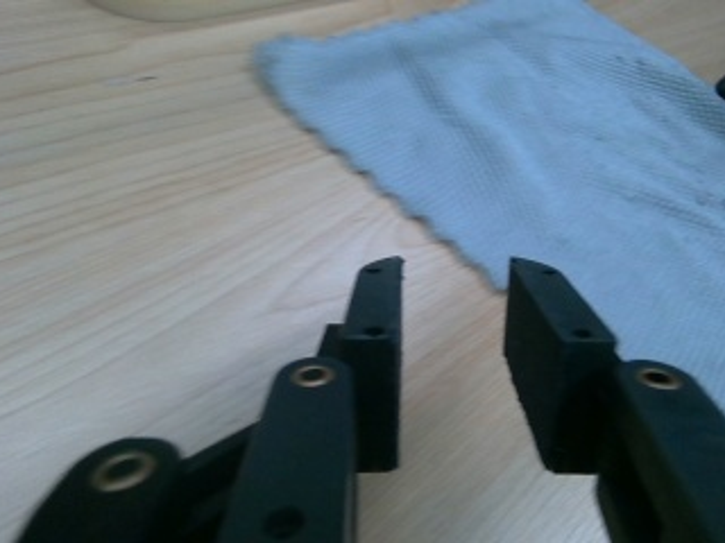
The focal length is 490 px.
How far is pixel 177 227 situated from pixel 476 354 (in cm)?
9.7

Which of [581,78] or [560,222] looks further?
[581,78]

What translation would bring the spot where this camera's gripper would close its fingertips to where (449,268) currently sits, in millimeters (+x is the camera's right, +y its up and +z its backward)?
(9, 9, -50)

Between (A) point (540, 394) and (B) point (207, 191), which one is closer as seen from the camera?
(A) point (540, 394)

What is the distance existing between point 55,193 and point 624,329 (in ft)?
0.60

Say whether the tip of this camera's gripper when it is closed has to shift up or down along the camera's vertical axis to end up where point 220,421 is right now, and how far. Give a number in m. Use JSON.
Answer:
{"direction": "down", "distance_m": 0.029}

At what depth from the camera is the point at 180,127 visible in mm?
177

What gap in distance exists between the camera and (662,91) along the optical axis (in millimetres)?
257

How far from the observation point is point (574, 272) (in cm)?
17.0

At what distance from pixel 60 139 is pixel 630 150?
228 millimetres

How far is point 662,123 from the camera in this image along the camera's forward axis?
0.780 ft

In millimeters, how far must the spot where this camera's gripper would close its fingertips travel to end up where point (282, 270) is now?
59

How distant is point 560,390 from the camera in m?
0.07

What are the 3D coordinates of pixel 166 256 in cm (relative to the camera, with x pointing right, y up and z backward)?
(-5.6, 0.4, -14.6)

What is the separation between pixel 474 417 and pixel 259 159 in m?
0.11

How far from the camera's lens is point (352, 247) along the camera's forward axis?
0.16m

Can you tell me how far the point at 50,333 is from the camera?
0.13 meters

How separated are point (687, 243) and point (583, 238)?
4.9 centimetres

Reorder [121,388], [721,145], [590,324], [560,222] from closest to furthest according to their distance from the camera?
[590,324] → [121,388] → [560,222] → [721,145]

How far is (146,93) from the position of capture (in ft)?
0.60

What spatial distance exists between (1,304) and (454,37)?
0.22 meters

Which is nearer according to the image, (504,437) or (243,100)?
(504,437)

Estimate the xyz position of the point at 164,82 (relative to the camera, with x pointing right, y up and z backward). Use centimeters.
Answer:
(-7.3, 7.0, -18.8)

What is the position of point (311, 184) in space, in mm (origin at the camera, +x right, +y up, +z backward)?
(-17, 30, -172)

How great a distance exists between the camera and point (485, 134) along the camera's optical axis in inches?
8.10

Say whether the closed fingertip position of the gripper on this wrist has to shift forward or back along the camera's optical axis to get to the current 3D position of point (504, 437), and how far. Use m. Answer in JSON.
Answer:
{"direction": "forward", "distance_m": 0.019}

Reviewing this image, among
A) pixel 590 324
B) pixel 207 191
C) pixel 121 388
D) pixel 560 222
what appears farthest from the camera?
pixel 560 222
